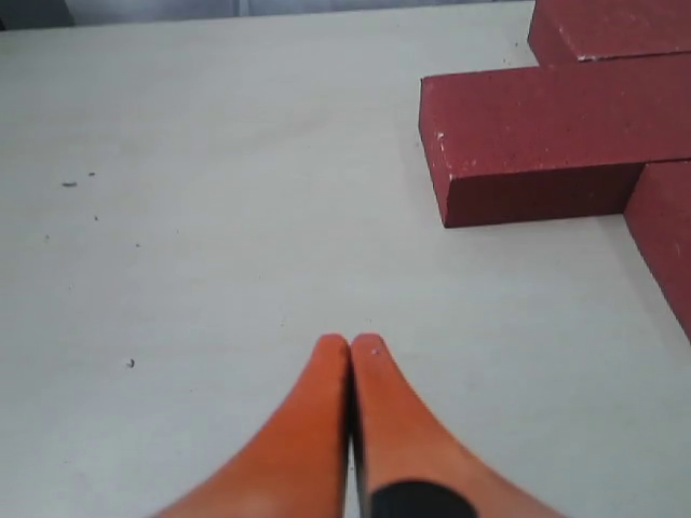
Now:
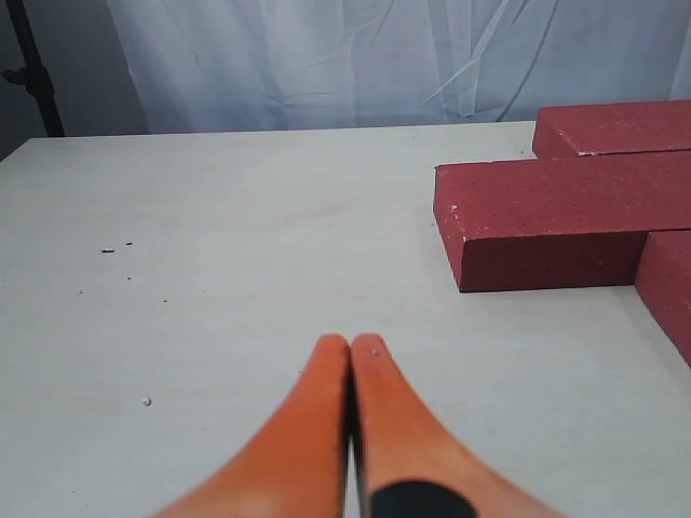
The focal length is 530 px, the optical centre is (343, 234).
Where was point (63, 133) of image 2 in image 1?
[2, 24]
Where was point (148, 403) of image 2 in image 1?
[131, 364]
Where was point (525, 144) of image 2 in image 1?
[520, 32]
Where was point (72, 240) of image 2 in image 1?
[29, 171]
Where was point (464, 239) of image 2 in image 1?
[451, 177]
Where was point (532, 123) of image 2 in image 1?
[530, 3]
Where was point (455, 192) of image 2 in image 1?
[441, 115]
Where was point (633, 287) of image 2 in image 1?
[621, 216]
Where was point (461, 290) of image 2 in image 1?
[446, 226]
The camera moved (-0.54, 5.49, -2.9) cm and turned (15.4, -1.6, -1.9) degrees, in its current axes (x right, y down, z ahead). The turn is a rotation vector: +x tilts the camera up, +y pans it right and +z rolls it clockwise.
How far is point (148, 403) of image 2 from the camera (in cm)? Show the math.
Same point in image 1: (131, 364)
Lens distortion: small
Corrected for the turn = (131, 364) rotated by (-15.4, 1.6, 1.9) degrees = (119, 519)
Parallax in y = 519 - 403 = 116 px
Pixels from centre = 519 - 234 = 285 px
Depth = (focal length * move down - pixels from centre * move ahead) / parallax = (530 * 5.49 - 285 * (-2.9)) / 116 = (2909.7 - (-826.5)) / 116 = 3736.2 / 116 = 32.2 cm
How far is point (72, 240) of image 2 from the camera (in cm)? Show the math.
Same point in image 1: (29, 171)
Lens distortion: small
Corrected for the turn = (29, 171) rotated by (-15.4, 1.6, 1.9) degrees = (48, 304)
Parallax in y = 304 - 240 = 64 px
Pixels from centre = 304 - 234 = 70 px
Depth = (focal length * move down - pixels from centre * move ahead) / parallax = (530 * 5.49 - 70 * (-2.9)) / 64 = (2909.7 - (-203)) / 64 = 3112.7 / 64 = 48.6 cm
